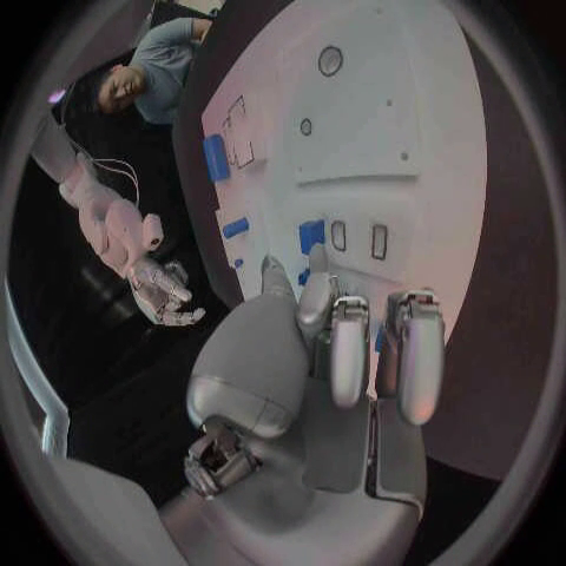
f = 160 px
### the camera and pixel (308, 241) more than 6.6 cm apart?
Yes.

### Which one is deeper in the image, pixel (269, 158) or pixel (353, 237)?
pixel (269, 158)

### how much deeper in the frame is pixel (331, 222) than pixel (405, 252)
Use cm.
3.6

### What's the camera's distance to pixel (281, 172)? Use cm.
15.8

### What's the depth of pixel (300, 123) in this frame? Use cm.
11.4

